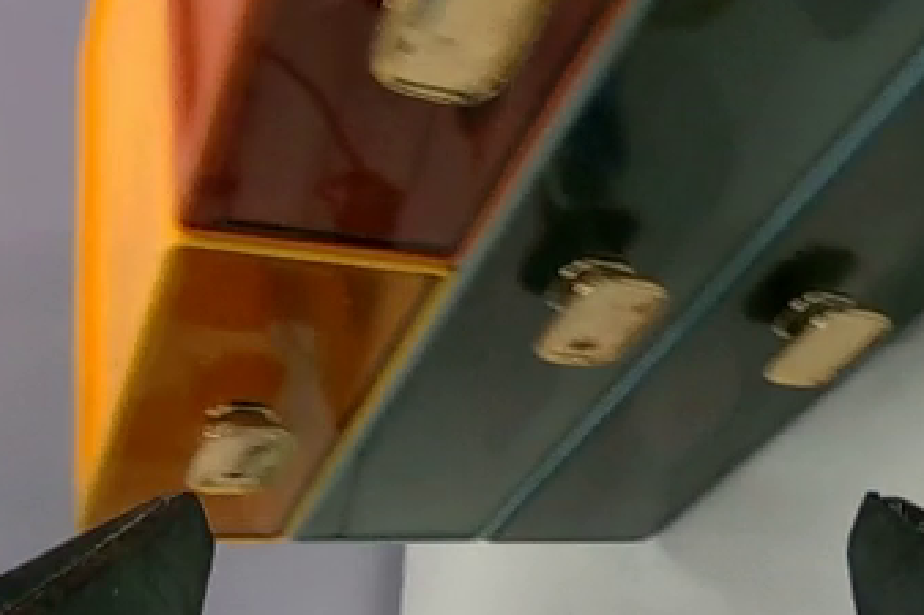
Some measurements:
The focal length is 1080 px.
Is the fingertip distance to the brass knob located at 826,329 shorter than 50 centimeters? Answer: Yes
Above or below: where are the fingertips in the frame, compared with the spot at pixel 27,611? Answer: The fingertips appear above the spot at pixel 27,611 in the frame.
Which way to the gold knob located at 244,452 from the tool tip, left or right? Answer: For the gold knob located at 244,452, it's left.
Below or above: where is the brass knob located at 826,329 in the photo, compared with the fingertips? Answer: In the photo, the brass knob located at 826,329 is above the fingertips.
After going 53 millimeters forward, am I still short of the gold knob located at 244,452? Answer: Yes
